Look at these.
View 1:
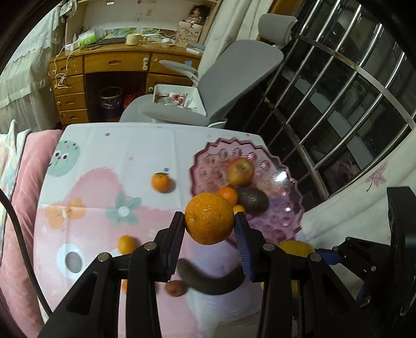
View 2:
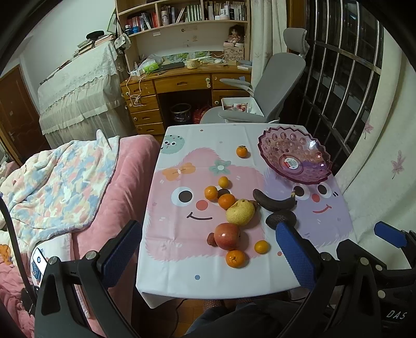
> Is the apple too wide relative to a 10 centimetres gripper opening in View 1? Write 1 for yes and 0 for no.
0
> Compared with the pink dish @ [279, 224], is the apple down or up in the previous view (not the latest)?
up
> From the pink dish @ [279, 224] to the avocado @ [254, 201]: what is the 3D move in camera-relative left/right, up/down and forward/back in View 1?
6.4 centimetres to the left, then 5.7 centimetres up, then 0.2 centimetres back
